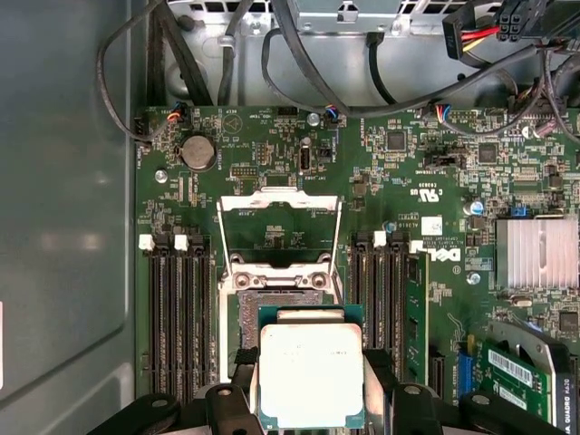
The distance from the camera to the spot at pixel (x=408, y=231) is 22.3 cm.
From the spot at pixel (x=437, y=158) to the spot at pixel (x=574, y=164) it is 9.3 cm.
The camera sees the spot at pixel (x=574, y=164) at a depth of 22.5 cm.
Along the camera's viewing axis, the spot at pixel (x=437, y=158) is 21.4 cm out.
